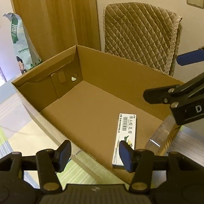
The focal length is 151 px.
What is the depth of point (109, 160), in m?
0.297
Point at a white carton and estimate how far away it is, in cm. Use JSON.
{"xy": [125, 135], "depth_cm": 29.8}
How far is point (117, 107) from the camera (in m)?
0.395
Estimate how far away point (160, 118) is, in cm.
35.0
